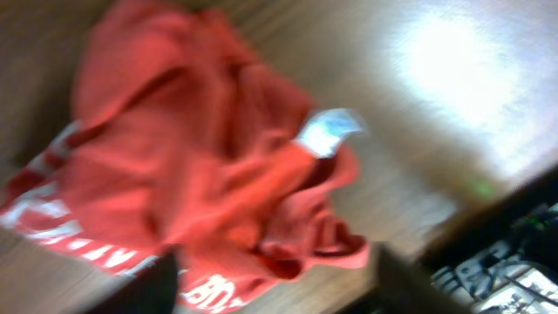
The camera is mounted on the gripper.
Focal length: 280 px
Question: i need the depth for the T-shirt at (x=200, y=157)
Answer: Somewhere near 0.183 metres.

Question: Between pixel (x=464, y=256) and the T-shirt at (x=200, y=157), what's the distance?
Answer: About 0.320 metres, straight-line.

Question: Say how much deeper pixel (x=464, y=256) sits than pixel (x=402, y=12).
Answer: Close to 0.109 metres.

Question: Work out how far pixel (x=489, y=50) is from the camera's viewpoint.
Answer: About 0.242 metres.

Question: I want the depth gap: how far behind pixel (x=184, y=98) is pixel (x=290, y=227)?
Answer: 0.047 metres more distance.

Question: Give me the depth of pixel (x=298, y=260).
Answer: I'd estimate 0.227 metres.

Question: Where along the depth axis is pixel (x=441, y=37), counting from the camera?
Answer: 0.228 metres or so.

